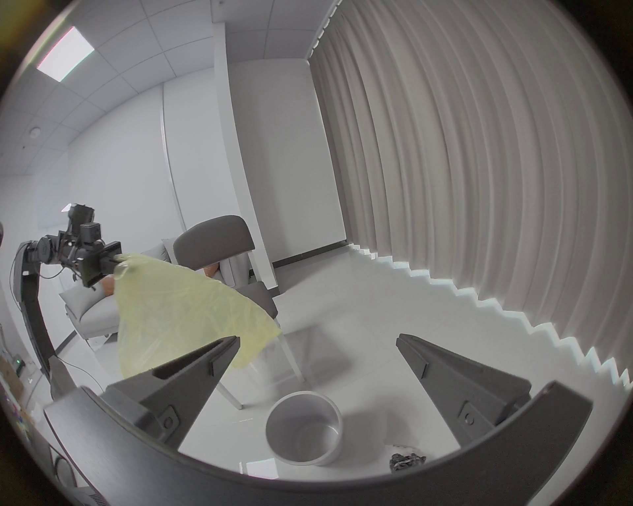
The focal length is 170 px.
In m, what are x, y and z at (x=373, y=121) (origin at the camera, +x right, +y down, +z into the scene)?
(0.511, -1.195, 1.269)

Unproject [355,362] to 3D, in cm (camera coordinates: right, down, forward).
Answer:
(19.3, 53.6, 74.1)

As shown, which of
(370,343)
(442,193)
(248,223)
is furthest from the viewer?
(248,223)

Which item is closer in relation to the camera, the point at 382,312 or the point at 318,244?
the point at 382,312

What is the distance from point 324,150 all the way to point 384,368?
7.781ft

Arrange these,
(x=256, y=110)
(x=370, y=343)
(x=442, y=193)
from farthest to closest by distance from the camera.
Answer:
(x=256, y=110) → (x=442, y=193) → (x=370, y=343)

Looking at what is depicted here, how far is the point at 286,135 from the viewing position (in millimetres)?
1881

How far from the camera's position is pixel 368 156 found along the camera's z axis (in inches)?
57.17

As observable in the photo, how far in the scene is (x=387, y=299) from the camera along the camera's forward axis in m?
1.148

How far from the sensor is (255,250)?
1400 millimetres

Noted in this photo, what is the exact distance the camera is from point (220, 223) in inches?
29.49

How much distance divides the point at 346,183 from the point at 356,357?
1869 millimetres

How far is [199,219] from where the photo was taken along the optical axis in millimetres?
1750

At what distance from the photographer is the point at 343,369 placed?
720 millimetres

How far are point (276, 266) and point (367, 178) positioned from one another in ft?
5.022

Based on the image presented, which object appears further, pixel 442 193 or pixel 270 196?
pixel 270 196

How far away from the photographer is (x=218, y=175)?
169.4 centimetres

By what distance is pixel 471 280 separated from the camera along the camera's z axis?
2.896ft

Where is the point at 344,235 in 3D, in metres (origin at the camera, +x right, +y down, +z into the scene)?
(0.399, -0.256, 2.430)

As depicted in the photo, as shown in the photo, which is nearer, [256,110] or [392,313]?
[392,313]

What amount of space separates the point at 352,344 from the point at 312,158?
6.916ft

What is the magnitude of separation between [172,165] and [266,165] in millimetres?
1168

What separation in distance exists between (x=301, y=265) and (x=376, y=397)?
1.703m
